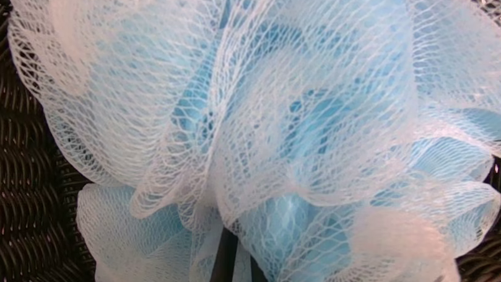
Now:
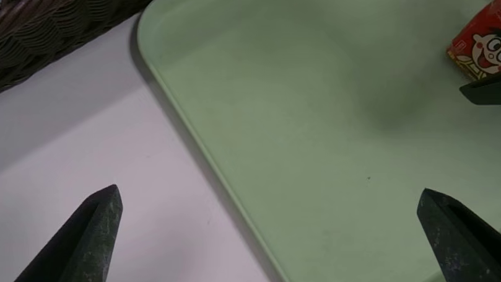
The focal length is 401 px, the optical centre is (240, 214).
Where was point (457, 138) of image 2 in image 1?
out of view
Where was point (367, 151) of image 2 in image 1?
out of view
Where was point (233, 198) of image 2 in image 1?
out of view
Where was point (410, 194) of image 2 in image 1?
out of view
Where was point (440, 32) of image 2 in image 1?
out of view
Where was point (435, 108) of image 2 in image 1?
out of view
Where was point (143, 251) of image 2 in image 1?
out of view
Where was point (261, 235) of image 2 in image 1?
out of view
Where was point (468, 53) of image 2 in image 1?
out of view
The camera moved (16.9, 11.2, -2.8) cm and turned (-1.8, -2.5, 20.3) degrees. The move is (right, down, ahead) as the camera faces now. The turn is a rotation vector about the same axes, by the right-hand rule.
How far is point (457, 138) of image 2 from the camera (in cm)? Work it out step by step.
Same point in image 1: out of view, so can't triangulate
Estimated depth ≈ 27.9 cm
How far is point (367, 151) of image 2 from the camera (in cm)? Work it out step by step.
Same point in image 1: out of view, so can't triangulate
Estimated depth ≈ 27.5 cm
